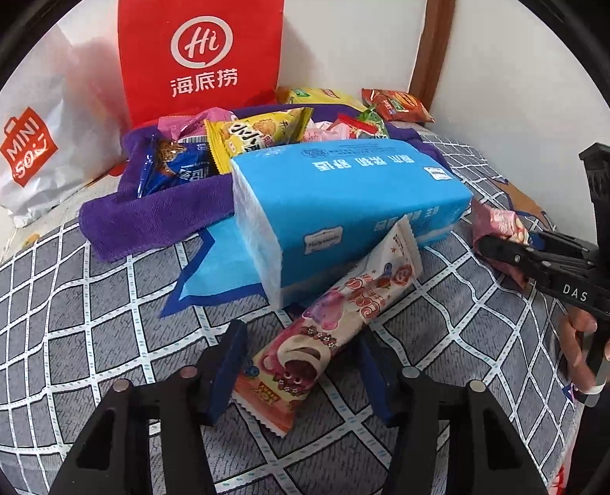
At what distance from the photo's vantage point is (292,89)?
37.1 centimetres

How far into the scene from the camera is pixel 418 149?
0.253 m

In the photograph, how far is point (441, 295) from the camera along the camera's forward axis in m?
0.143

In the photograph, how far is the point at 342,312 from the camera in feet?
0.328

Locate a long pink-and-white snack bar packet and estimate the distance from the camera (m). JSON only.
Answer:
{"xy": [335, 326], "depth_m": 0.097}

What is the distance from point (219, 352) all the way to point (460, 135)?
0.722 meters

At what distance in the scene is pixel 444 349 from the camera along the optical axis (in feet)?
0.380

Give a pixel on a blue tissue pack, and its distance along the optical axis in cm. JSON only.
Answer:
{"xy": [342, 201], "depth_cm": 10.9}

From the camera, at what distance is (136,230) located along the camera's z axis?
5.32 inches

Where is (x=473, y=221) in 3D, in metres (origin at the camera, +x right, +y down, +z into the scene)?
(0.150, -0.026, 0.174)

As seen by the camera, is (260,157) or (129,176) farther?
(129,176)

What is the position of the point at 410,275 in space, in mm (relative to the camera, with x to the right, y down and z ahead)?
(55, 14, 116)

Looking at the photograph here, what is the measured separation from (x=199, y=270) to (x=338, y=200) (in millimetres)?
97

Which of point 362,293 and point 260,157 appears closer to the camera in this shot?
point 362,293

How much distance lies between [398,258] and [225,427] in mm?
116

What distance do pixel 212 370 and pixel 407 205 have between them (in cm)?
11.7

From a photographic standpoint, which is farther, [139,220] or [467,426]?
[139,220]

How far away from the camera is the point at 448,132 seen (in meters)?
0.538

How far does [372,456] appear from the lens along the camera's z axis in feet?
0.242
